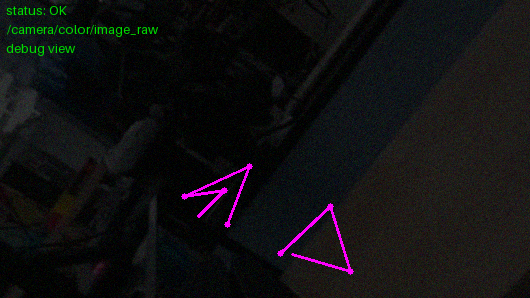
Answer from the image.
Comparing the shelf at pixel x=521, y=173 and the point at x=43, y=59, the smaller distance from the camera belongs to the shelf at pixel x=521, y=173.
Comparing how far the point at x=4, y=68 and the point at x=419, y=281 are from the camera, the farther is the point at x=4, y=68.
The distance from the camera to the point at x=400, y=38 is 70.7cm.
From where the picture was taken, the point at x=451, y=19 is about 61.6cm away.
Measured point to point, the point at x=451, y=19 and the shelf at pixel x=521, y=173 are 36.2cm apart.
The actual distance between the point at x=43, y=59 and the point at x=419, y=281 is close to 124.0cm.
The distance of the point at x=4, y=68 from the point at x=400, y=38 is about 118.6cm.
